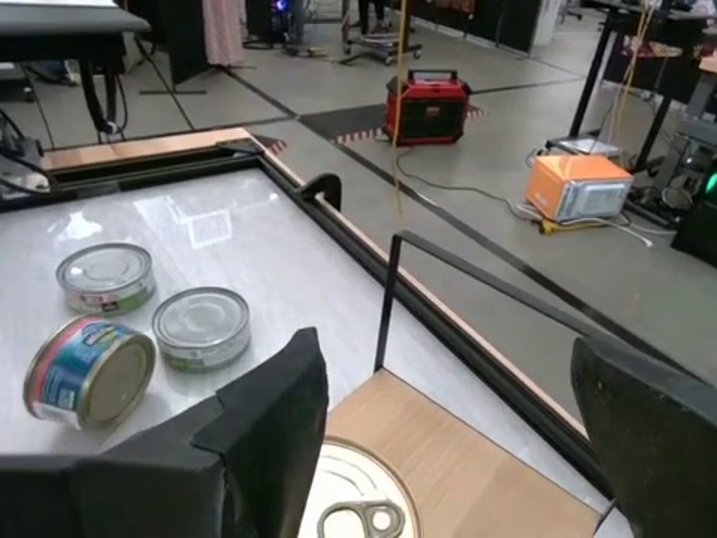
> For a grab at the centre of this view, which way would the grab be too far relative to the gold-lidded tin at (93, 363), right or left?
right
> Say the grey-lidded tin at (202, 319) is blown rightward. Does it drift toward the edge or the middle of the image?
the middle
